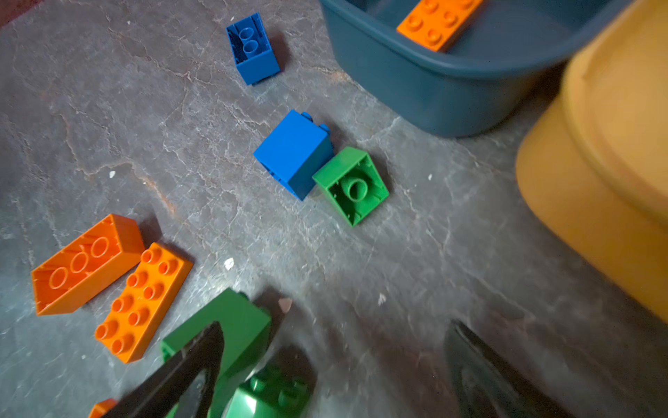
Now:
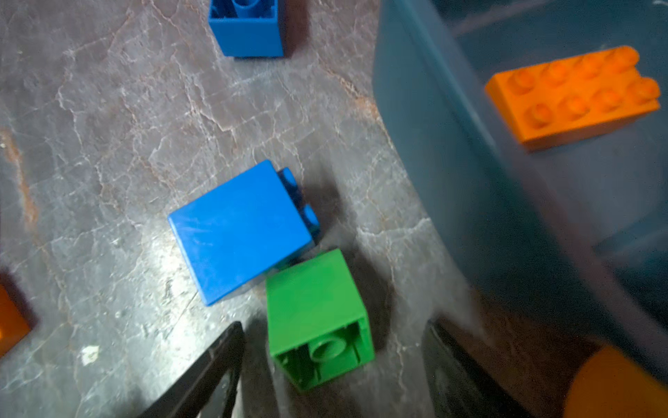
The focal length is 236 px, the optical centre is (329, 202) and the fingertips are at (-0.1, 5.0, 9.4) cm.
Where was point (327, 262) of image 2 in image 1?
[342, 152]
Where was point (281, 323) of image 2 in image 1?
[325, 175]
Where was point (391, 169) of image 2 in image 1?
[365, 101]
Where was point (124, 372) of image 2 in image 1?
[251, 265]
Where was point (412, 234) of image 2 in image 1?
[391, 129]
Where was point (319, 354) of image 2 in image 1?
[354, 195]
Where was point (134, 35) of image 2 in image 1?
[192, 99]
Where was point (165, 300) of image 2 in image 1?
[260, 221]
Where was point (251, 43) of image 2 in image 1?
[260, 69]
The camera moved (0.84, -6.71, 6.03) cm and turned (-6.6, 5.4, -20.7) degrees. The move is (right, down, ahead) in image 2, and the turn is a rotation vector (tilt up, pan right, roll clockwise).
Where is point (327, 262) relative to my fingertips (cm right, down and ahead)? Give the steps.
In image 1: (342, 152)
Lens distortion: small
With the camera's turn undone = (342, 152) rotated by (6.6, -5.4, 20.7) degrees = (342, 128)
Shift in y = 128 - 262 = -134 px
Pixels from centre = 128 - 202 = -74 px
Depth = (focal length × move down - pixels from centre × move ahead) / shift = (236 × (-6.71) - (-74) × 6.03) / (-134) = (-1583.56 - (-446.22)) / (-134) = -1137.34 / (-134) = 8.5 cm
Right of the camera = (x - centre x) × depth / focal length = (327 - 329) × 8.5 / 236 = -0.1 cm
Down from the camera = (y - centre y) × depth / focal length = (262 - 202) × 8.5 / 236 = 2.2 cm
Offset = (right, down, depth) - fingertips = (-0.1, 2.2, 8.5) - (-0.1, 5.0, 9.4) = (0.0, -2.8, -0.9) cm
Between the fingers? no
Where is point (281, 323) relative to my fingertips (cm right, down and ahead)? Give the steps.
In image 1: (325, 175)
Lens distortion: small
With the camera's turn undone = (325, 175) rotated by (6.6, -5.4, 20.7) degrees = (318, 144)
Shift in y = 144 - 323 = -179 px
Pixels from centre = 144 - 202 = -58 px
Depth = (focal length × move down - pixels from centre × move ahead) / shift = (236 × (-6.71) - (-58) × 6.03) / (-179) = (-1583.56 - (-349.74)) / (-179) = -1233.82 / (-179) = 6.9 cm
Right of the camera ≈ -1.4 cm
Down from the camera ≈ 3.3 cm
Offset = (right, down, depth) - fingertips = (-1.4, 3.3, 6.9) - (-0.1, 5.0, 9.4) = (-1.3, -1.7, -2.5) cm
Between the fingers? no
